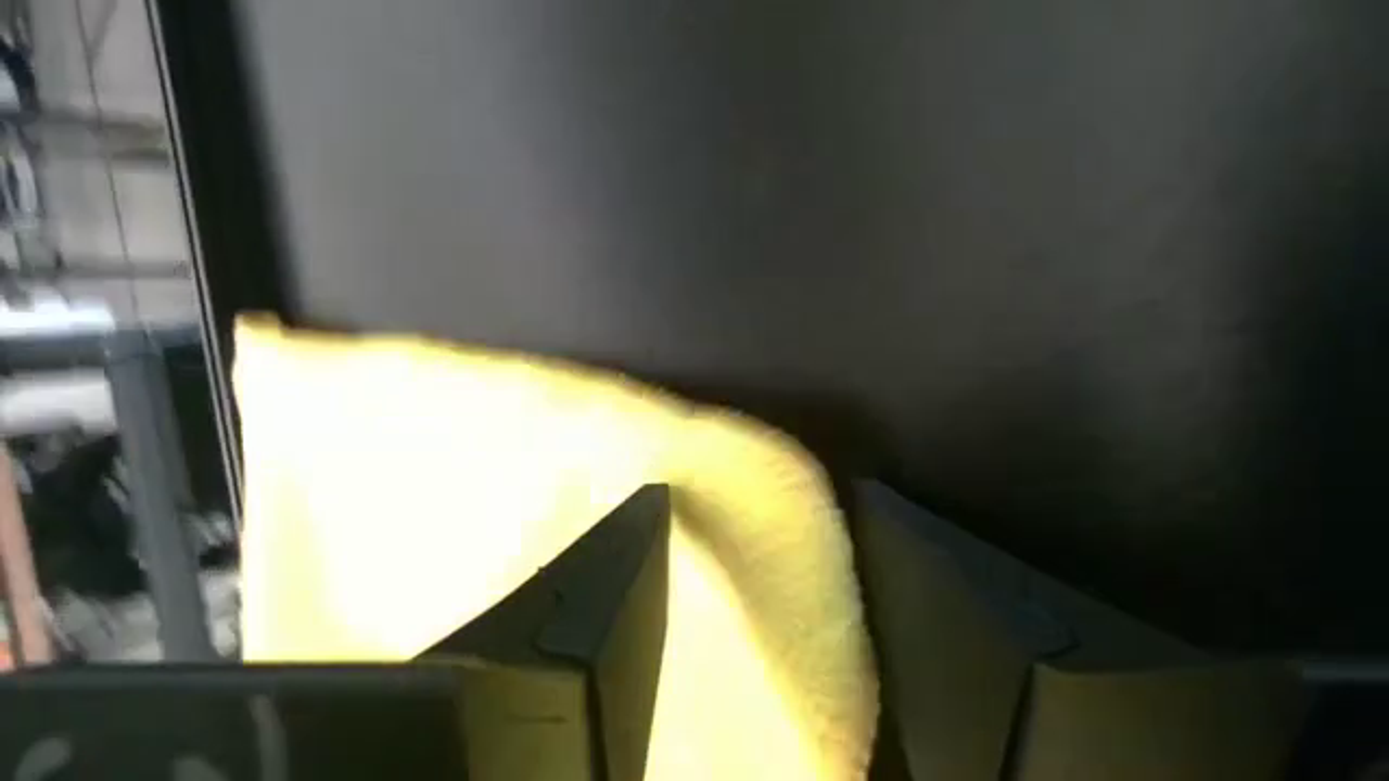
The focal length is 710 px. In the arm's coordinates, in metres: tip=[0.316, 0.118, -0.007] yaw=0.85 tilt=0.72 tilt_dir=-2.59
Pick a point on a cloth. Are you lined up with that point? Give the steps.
Cloth: at (445, 456)
Going straight down, the gripper lands at: (765, 519)
Gap right in the image: about -0.092 m
Gap up in the image: about -0.005 m, ignoring height (the point only appears above the landing spot because of the viewpoint)
Image right, in the arm's axes = (cos(yaw), sin(yaw)) = (cos(0.85), sin(0.85)) = (0.660, 0.751)
Image up, in the arm's axes = (-sin(yaw), cos(yaw)) = (-0.751, 0.660)
Move = gap right * image right + gap up * image up = -0.092 * (0.660, 0.751) + (-0.005) * (-0.751, 0.660) = (-0.057, -0.072) m
Goal = tip + move = (0.316, 0.118) + (-0.057, -0.072) = (0.259, 0.046) m
Length of the move = sqrt((-0.057)^2 + (-0.072)^2) = 0.092 m
Lined up (within 0.02 m)? 0.092 >= 0.02, so no
